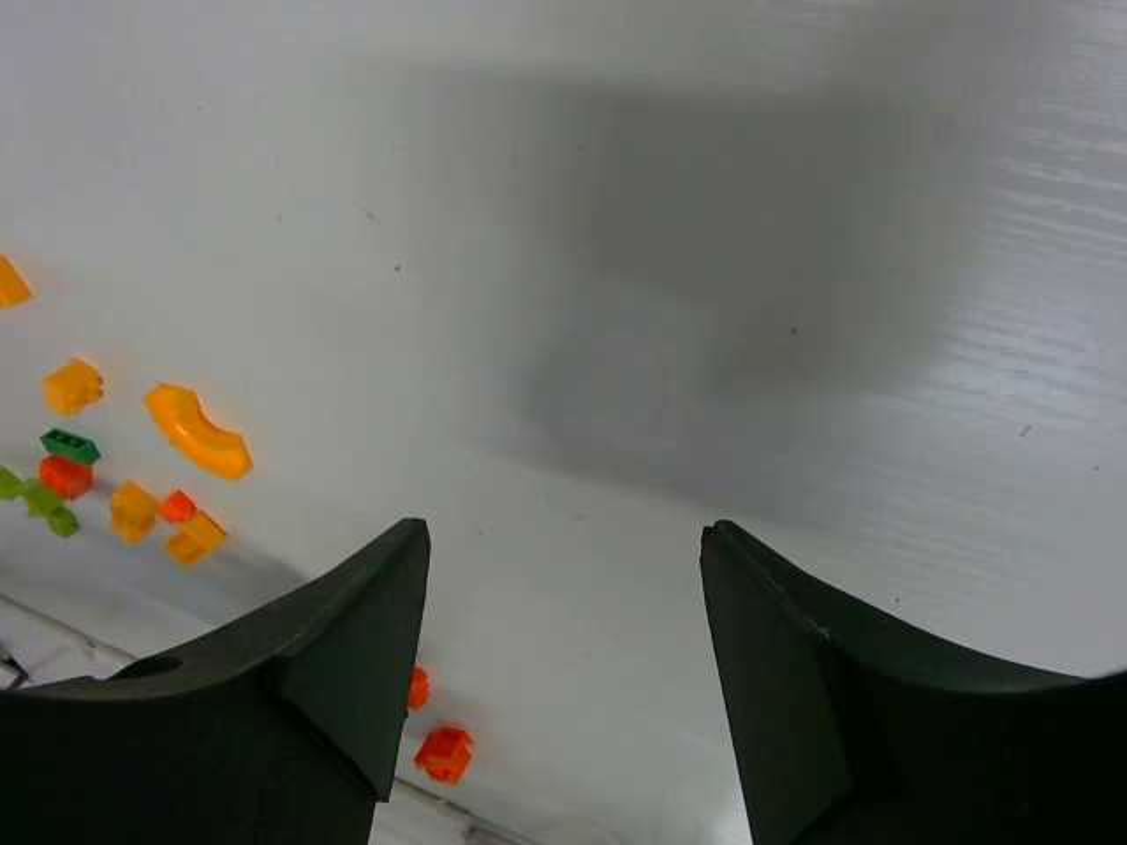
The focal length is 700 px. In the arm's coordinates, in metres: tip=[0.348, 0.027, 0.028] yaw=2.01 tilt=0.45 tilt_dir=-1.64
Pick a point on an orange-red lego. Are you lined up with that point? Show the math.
Orange-red lego: pixel (444, 756)
Where the gripper would land: (630, 419)
Error right in the image ~ -0.078 m
Error up in the image ~ -0.210 m
Image right, in the arm's axes = (cos(yaw), sin(yaw)) = (cos(2.01), sin(2.01)) = (-0.425, 0.905)
Image up, in the arm's axes = (-sin(yaw), cos(yaw)) = (-0.905, -0.425)
Move = error right * image right + error up * image up = -0.078 * (-0.425, 0.905) + (-0.210) * (-0.905, -0.425) = (0.223, 0.019) m
New position = tip + move = (0.348, 0.027) + (0.223, 0.019) = (0.571, 0.046) m
Distance to move = sqrt(0.223**2 + 0.019**2) = 0.224 m
Lined up (within 0.02 m)? 0.224 >= 0.02, so no
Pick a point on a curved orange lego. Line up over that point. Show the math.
Curved orange lego: pixel (217, 449)
Where the gripper would land: (630, 419)
Error right in the image ~ -0.156 m
Error up in the image ~ -0.053 m
Image right, in the arm's axes = (cos(yaw), sin(yaw)) = (cos(2.01), sin(2.01)) = (-0.425, 0.905)
Image up, in the arm's axes = (-sin(yaw), cos(yaw)) = (-0.905, -0.425)
Move = error right * image right + error up * image up = -0.156 * (-0.425, 0.905) + (-0.053) * (-0.905, -0.425) = (0.114, -0.119) m
New position = tip + move = (0.348, 0.027) + (0.114, -0.119) = (0.462, -0.092) m
Distance to move = sqrt(0.114**2 + (-0.119)**2) = 0.165 m
Lined up before the move (within 0.02 m)? 0.165 >= 0.02, so no
